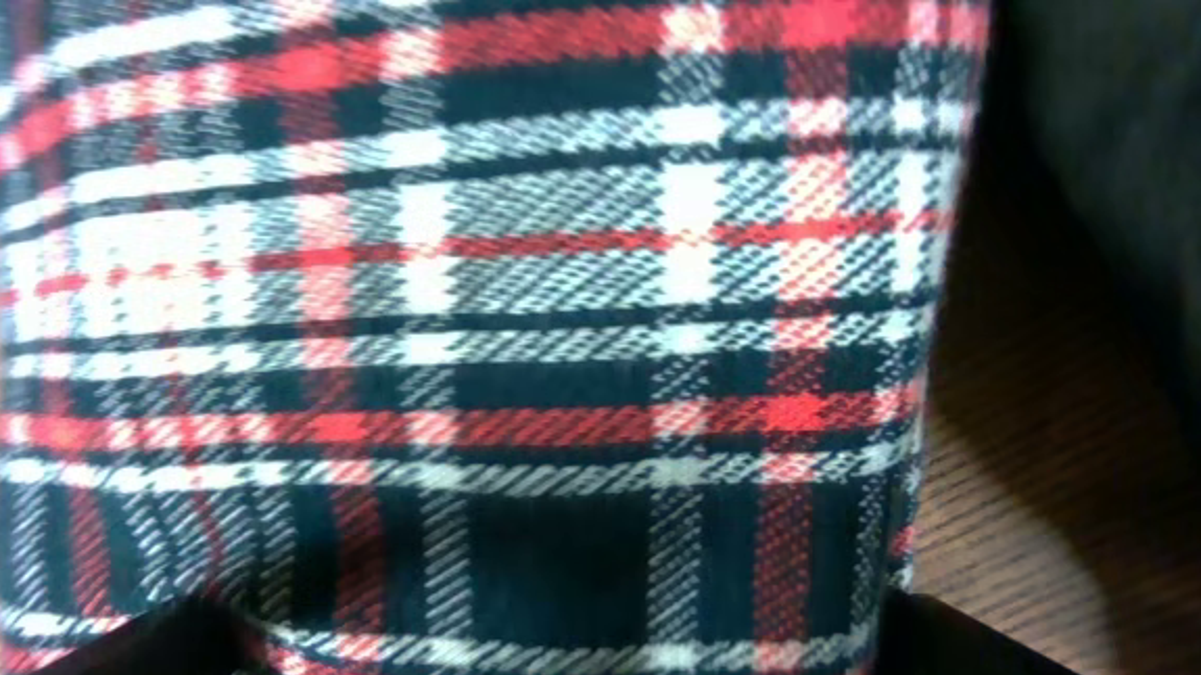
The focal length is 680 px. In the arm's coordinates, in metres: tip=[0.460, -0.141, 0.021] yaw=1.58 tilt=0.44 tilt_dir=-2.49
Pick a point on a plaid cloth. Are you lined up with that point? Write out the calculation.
Plaid cloth: pixel (468, 268)
Going straight down, the gripper lands at: (571, 622)
Offset right in the picture ~ -0.014 m
Offset up in the picture ~ 0.048 m
Picture right, in the arm's axes = (cos(yaw), sin(yaw)) = (cos(1.58), sin(1.58)) = (-0.009, 1.000)
Picture up, in the arm's axes = (-sin(yaw), cos(yaw)) = (-1.000, -0.009)
Move = offset right * picture right + offset up * picture up = -0.014 * (-0.009, 1.000) + 0.048 * (-1.000, -0.009) = (-0.048, -0.014) m
New position = tip + move = (0.460, -0.141) + (-0.048, -0.014) = (0.412, -0.155) m
Length of the move = sqrt((-0.048)**2 + (-0.014)**2) = 0.050 m
Lined up (within 0.02 m)? 0.050 >= 0.02, so no
